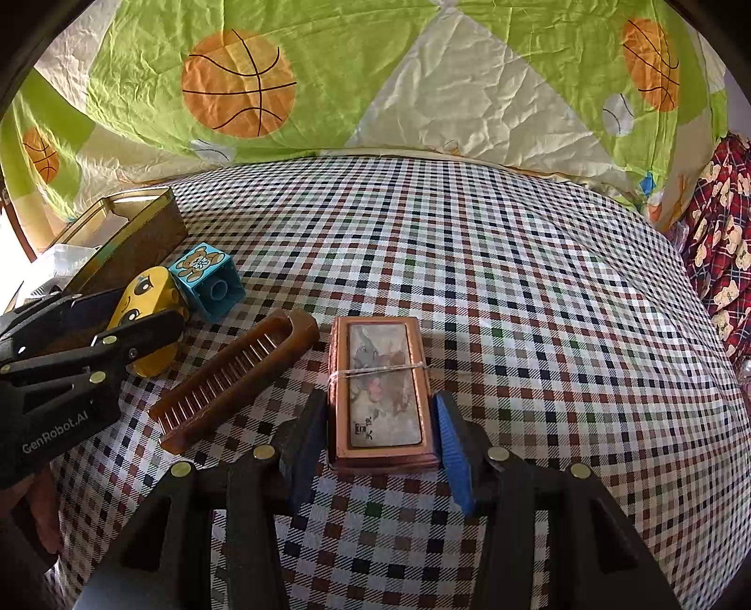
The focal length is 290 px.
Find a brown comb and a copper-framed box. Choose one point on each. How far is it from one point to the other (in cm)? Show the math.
Brown comb: at (228, 382), depth ≈ 11.8 cm
Copper-framed box: at (348, 458), depth ≈ 9.5 cm
Gap in the image plane ≈ 6.2 cm
Depth gap = 11.8 − 9.5 = 2.3 cm
Straight-line distance = √(gap in the image plane² + depth gap²) = √(6.2² + 2.3²) = 6.6 cm
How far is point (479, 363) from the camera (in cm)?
14.0
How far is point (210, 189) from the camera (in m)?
0.287
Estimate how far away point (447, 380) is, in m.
0.134
